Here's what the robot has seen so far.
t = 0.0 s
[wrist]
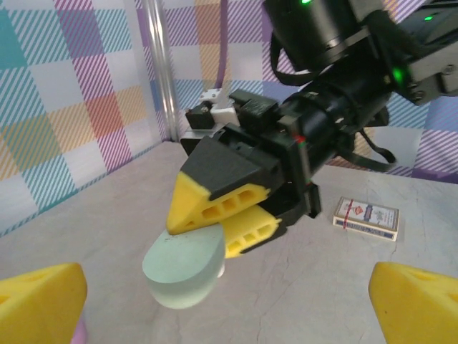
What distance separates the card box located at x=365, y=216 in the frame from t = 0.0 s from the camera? I'd estimate 42.7 centimetres.
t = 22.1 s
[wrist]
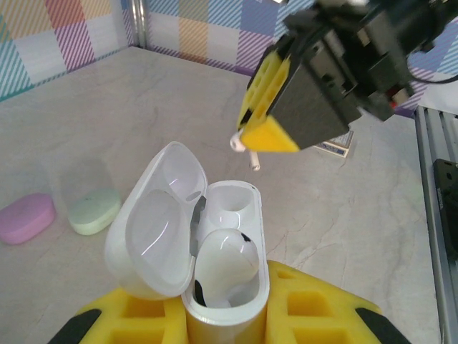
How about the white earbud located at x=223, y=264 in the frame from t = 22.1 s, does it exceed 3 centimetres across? no
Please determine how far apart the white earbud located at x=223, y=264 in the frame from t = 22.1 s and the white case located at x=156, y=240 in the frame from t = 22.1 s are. ~1.6 centimetres
